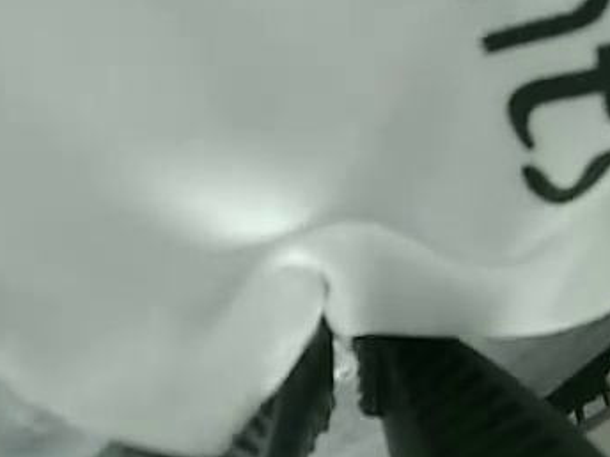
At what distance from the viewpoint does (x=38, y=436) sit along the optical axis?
11.6 centimetres

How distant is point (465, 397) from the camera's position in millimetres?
139

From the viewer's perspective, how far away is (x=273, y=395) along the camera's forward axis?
0.143 metres

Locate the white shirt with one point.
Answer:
(281, 20)

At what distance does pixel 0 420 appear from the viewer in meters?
0.114

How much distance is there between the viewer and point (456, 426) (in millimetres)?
133

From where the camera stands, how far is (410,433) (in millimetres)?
137
